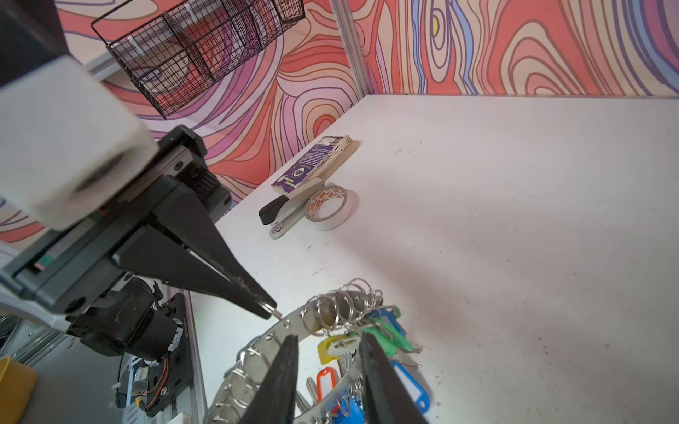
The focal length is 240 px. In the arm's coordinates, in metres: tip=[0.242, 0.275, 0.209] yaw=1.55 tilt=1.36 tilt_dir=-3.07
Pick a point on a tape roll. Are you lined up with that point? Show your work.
Tape roll: at (329, 205)
Going straight down, the gripper lands: below the picture
Gap right in the picture ≈ -0.068 m
Gap up in the picture ≈ 0.324 m
Picture right, in the arm's axes = (cos(yaw), sin(yaw)) = (cos(1.55), sin(1.55)) = (0.021, 1.000)
Picture up, in the arm's axes = (-sin(yaw), cos(yaw)) = (-1.000, 0.021)
Move = gap right × picture right + gap up × picture up = -0.068 × (0.021, 1.000) + 0.324 × (-1.000, 0.021) = (-0.325, -0.061) m
New position = tip + move = (0.242, 0.275) + (-0.325, -0.061) = (-0.083, 0.214) m
Length of the move = √((-0.325)² + (-0.061)²) = 0.331 m
Lined up (within 0.02 m)? 0.331 ≥ 0.02, so no
